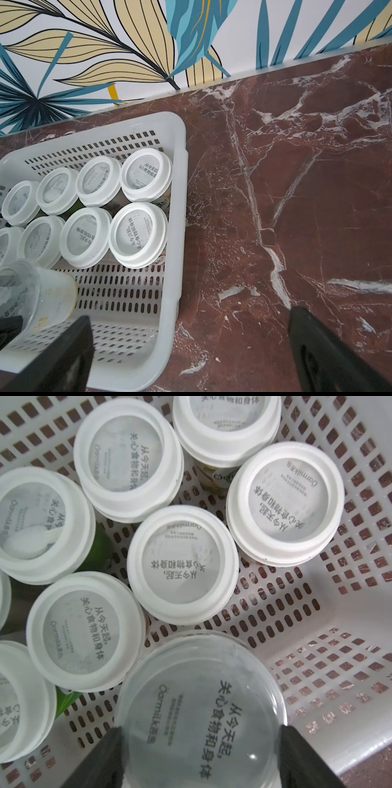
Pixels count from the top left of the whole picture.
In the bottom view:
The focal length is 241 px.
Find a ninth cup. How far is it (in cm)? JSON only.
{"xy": [203, 701], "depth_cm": 9.5}
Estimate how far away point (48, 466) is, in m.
0.182
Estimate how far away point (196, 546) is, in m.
0.155
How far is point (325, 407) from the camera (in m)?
0.151
